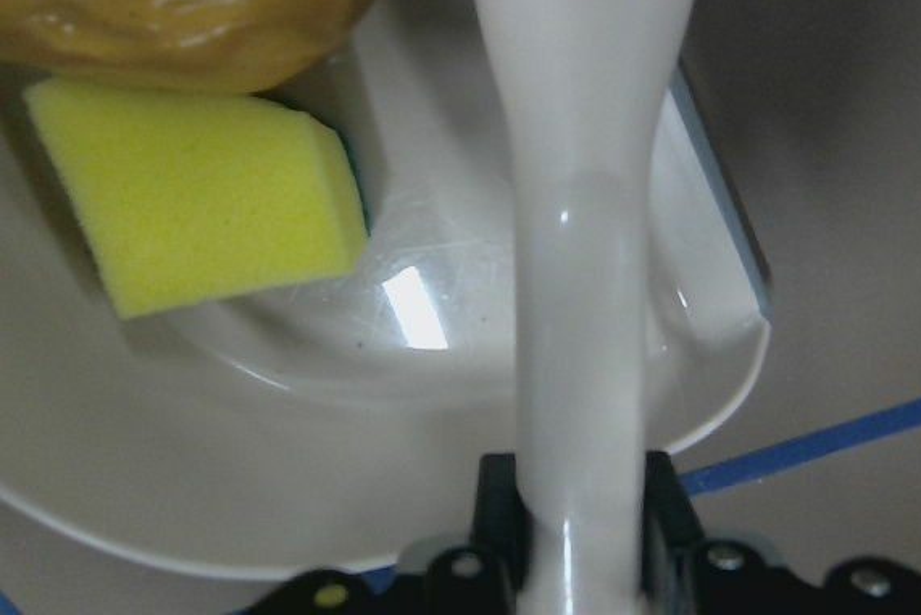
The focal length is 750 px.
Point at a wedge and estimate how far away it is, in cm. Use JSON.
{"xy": [210, 202], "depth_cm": 15.4}
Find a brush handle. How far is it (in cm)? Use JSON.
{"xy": [581, 162], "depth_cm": 12.4}
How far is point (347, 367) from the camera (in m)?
0.219
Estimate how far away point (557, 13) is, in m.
0.116
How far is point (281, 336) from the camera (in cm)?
21.6
